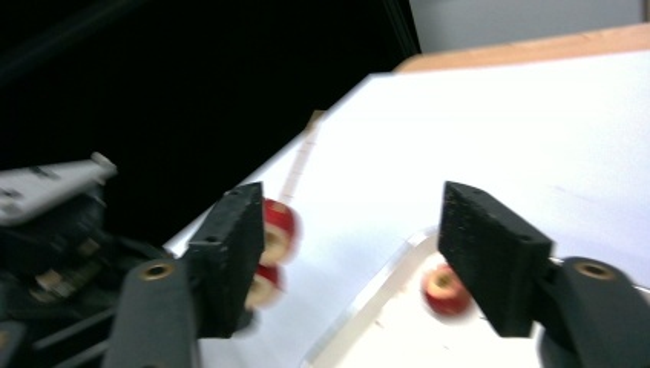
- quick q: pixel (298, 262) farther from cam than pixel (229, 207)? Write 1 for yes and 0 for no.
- 1
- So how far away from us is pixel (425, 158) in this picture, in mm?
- Its depth is about 329mm.
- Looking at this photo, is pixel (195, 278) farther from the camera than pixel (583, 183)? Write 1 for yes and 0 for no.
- 0
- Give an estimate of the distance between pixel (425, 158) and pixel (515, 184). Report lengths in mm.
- Somewhere around 97mm.
